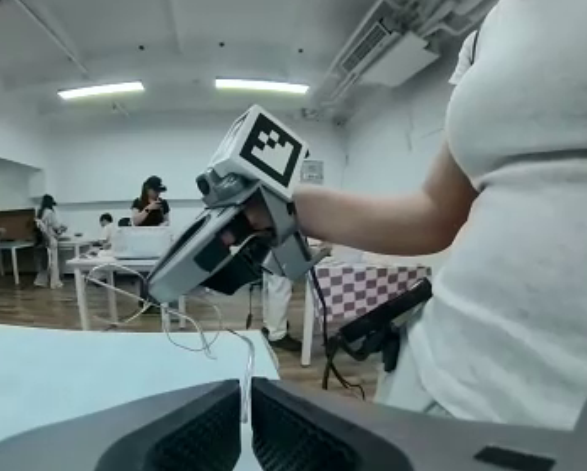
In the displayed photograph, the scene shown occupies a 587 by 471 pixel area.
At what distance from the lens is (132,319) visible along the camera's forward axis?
2.18m

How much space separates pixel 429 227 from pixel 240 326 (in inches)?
92.91

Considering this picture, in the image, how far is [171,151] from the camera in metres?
3.92

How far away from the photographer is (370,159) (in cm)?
419.8

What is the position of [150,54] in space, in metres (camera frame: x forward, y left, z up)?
(2.718, 1.791, 2.511)

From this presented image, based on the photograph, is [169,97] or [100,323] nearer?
[100,323]

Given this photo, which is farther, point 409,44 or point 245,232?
point 409,44

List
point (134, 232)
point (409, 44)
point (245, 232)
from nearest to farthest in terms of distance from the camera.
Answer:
point (245, 232)
point (134, 232)
point (409, 44)

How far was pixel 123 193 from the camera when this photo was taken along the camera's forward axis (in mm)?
3669

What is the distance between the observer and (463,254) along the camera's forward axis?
20.0 centimetres

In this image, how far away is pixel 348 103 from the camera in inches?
172.85

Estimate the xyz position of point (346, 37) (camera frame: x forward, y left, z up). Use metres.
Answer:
(2.905, -0.772, 2.524)

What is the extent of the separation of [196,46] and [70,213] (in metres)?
3.38

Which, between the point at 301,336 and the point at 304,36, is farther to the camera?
the point at 304,36

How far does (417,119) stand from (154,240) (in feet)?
11.21

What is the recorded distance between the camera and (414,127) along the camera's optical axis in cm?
323.6

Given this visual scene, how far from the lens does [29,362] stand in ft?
1.01

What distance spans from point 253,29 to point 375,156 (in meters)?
2.54

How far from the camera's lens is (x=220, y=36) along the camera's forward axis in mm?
2699

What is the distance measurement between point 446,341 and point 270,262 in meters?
0.16

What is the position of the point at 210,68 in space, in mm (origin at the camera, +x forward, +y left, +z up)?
(3262, 1119, 2485)

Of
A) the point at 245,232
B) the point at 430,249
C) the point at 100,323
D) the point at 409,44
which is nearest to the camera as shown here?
the point at 245,232

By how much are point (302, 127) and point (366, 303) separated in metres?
3.73
